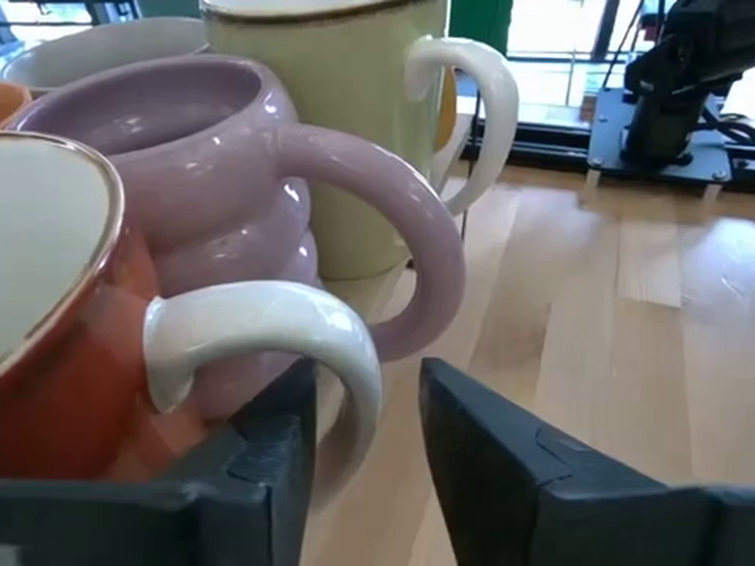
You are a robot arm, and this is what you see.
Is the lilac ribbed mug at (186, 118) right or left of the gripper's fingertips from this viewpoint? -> left
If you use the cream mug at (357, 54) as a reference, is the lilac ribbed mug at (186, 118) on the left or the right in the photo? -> left
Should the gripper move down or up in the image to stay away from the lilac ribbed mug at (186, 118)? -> down
